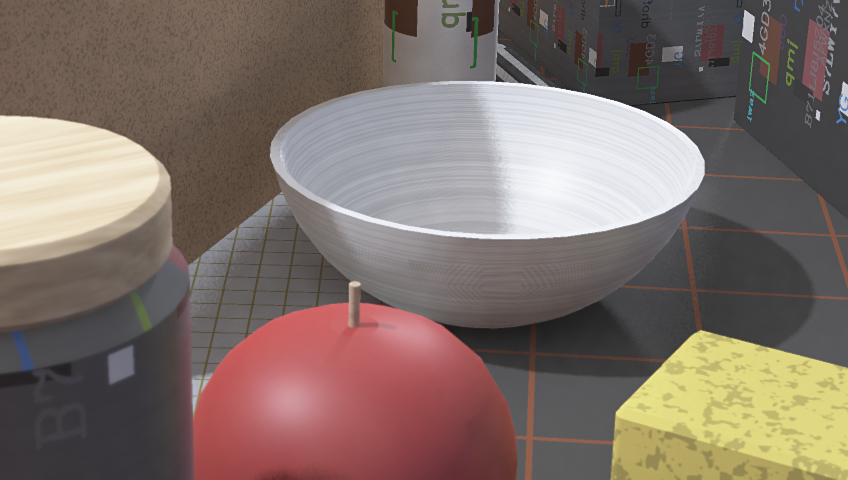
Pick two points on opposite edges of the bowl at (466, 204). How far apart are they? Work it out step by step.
Actual span ≈ 12.0 cm
Edge pixels: (288, 204), (690, 204)
Span in the image = 690 − 288 = 402 px
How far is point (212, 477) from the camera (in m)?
0.416
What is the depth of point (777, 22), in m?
0.720
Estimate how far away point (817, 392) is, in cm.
49.2
